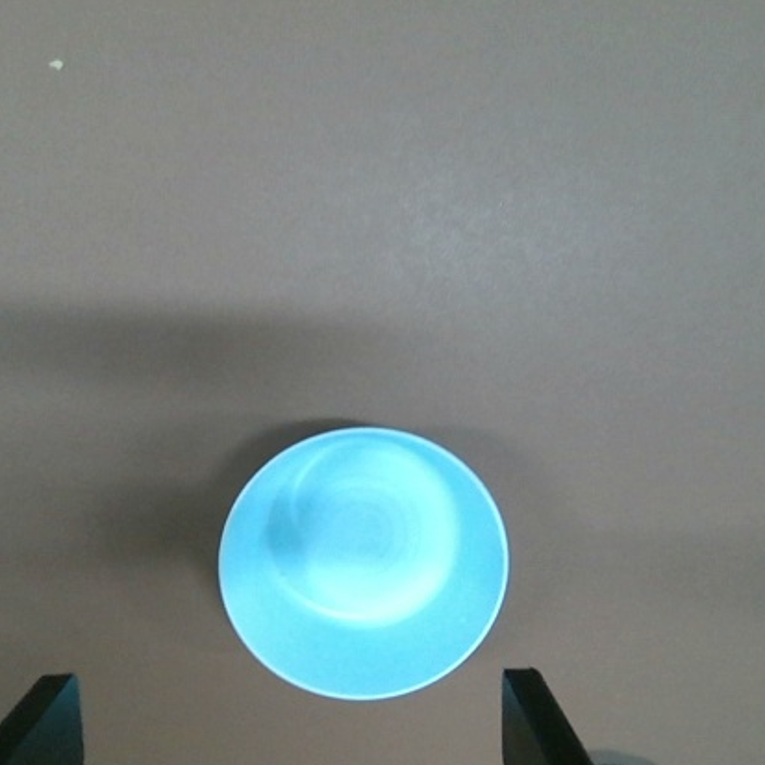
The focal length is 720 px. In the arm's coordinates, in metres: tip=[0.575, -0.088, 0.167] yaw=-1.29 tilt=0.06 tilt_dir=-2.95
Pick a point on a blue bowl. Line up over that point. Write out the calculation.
Blue bowl: pixel (363, 556)
Going straight down, the gripper lands at: (315, 486)
Offset right in the picture: about 0.023 m
Offset up in the picture: about -0.036 m
Picture right, in the arm's axes = (cos(yaw), sin(yaw)) = (cos(-1.29), sin(-1.29)) = (0.277, -0.961)
Picture up, in the arm's axes = (-sin(yaw), cos(yaw)) = (0.961, 0.277)
Move = offset right * picture right + offset up * picture up = 0.023 * (0.277, -0.961) + (-0.036) * (0.961, 0.277) = (-0.028, -0.032) m
Target = tip + move = (0.575, -0.088) + (-0.028, -0.032) = (0.547, -0.120) m
Distance to move = sqrt((-0.028)^2 + (-0.032)^2) = 0.043 m
Already lined up (within 0.02 m)? 0.043 >= 0.02, so no
